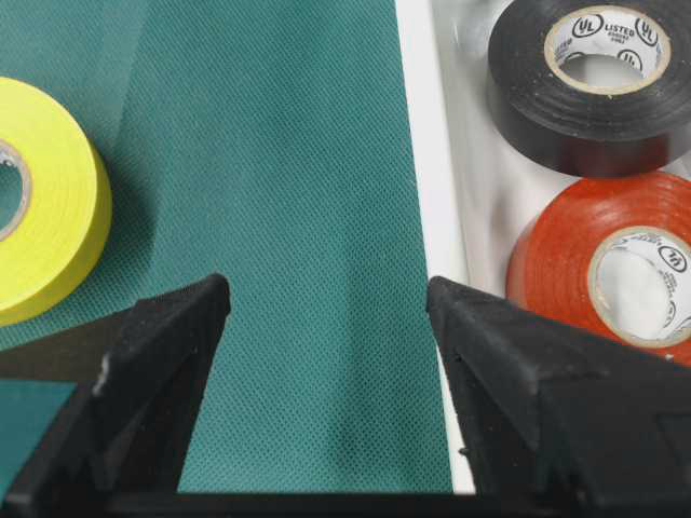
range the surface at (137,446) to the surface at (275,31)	6.7 inches.
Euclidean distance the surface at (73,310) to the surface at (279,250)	2.6 inches.
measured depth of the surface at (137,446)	4.7 inches.
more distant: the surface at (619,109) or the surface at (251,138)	The surface at (251,138).
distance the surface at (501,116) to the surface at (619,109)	1.3 inches.
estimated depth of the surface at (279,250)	8.9 inches.
